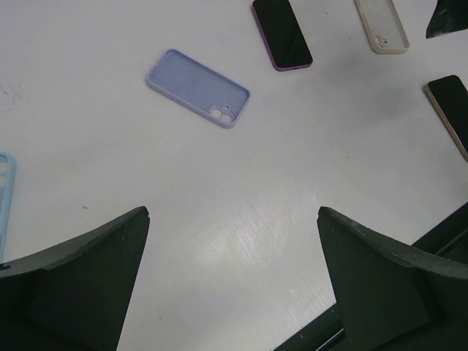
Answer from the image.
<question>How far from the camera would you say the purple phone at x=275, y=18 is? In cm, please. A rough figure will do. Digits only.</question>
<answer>50</answer>
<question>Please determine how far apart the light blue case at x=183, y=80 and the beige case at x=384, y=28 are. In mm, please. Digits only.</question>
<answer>402</answer>
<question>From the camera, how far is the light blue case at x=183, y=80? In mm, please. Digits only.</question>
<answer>437</answer>
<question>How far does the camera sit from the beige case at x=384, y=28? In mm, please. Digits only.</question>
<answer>541</answer>
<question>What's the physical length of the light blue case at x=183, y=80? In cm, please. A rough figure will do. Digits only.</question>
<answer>15</answer>
